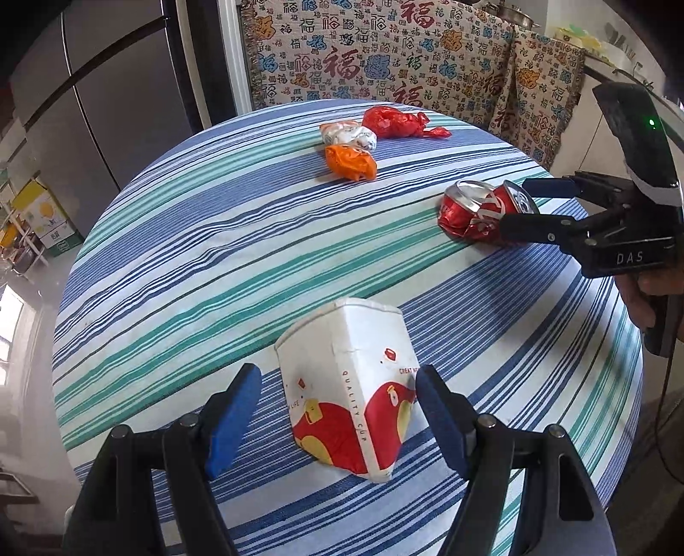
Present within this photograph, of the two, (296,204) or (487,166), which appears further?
(487,166)

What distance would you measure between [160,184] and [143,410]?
0.793 ft

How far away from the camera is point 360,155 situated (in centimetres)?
20.5

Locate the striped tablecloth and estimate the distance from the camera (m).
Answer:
(213, 239), 0.176 m

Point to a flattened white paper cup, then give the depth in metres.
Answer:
[342, 385], 0.098 metres

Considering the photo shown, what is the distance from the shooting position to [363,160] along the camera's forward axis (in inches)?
7.99

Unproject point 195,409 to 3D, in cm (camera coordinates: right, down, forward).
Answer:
(-7.3, 5.9, 11.2)

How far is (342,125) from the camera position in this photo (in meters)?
0.221

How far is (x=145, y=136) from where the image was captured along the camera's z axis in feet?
1.903

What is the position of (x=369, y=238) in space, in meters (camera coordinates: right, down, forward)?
(0.022, -0.038, 0.175)

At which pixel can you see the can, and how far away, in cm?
(474, 214), 16.7 cm

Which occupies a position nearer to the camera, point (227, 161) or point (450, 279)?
point (450, 279)

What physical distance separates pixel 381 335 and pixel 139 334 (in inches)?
5.84

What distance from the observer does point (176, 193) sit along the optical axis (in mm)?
215

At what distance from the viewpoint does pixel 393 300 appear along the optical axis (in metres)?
0.149

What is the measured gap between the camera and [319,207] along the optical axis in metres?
0.194

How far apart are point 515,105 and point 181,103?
1.157 metres

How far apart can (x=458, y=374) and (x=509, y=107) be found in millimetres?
1093

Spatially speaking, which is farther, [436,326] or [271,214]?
[271,214]

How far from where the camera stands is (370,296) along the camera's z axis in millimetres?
151
